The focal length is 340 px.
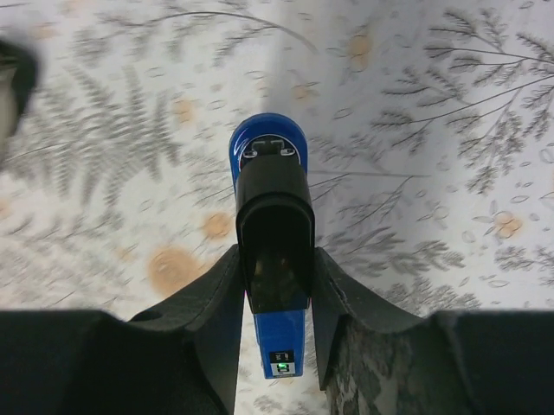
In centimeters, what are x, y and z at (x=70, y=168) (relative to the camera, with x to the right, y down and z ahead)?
(-15.4, -3.2, 24.7)

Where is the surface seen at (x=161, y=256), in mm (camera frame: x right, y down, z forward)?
(-90, 34, 257)

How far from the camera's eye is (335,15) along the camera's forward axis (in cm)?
19.1

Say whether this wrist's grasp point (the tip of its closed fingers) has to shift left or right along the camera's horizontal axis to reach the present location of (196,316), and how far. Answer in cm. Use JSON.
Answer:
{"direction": "left", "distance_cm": 1.7}

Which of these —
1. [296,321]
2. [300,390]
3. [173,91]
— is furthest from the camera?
[300,390]

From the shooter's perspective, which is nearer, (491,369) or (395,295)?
(491,369)

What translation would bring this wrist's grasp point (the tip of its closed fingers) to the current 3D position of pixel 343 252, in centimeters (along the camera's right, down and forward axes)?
(4.4, 1.0, 8.3)

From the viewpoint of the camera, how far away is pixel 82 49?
22.1 centimetres

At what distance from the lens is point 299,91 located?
20.7cm

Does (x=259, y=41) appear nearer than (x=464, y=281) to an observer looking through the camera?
Yes

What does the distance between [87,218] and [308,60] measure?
0.198m

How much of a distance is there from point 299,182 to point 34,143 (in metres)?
0.231

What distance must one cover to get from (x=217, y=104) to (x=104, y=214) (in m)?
0.123

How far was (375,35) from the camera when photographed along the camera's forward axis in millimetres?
191

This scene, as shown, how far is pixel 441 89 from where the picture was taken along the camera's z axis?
19.4 centimetres

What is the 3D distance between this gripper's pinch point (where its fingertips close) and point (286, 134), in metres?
0.053

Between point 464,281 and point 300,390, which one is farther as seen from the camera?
point 300,390

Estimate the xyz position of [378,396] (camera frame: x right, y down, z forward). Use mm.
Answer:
(15, 29, 52)

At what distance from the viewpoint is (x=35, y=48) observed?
226mm

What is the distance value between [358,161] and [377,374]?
175 mm

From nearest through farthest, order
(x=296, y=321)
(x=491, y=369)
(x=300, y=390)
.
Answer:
(x=491, y=369)
(x=296, y=321)
(x=300, y=390)

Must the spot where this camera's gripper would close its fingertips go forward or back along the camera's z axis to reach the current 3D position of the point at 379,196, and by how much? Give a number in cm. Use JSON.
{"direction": "forward", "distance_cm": 6.8}

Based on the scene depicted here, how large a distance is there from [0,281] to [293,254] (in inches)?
11.97

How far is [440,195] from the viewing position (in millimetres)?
211

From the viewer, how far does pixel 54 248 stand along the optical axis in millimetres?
271

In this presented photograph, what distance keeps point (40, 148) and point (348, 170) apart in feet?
0.732

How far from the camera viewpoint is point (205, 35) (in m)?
0.206
